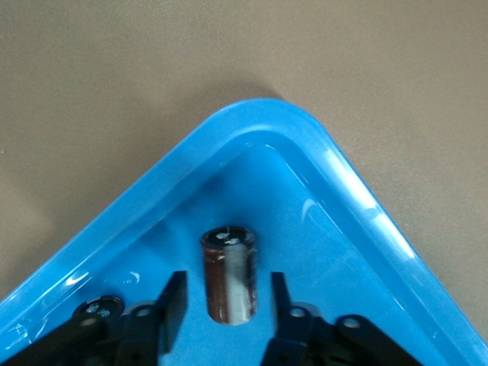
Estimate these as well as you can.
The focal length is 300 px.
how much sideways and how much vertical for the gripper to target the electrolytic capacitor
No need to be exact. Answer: Right by 1 millimetre; up by 16 millimetres
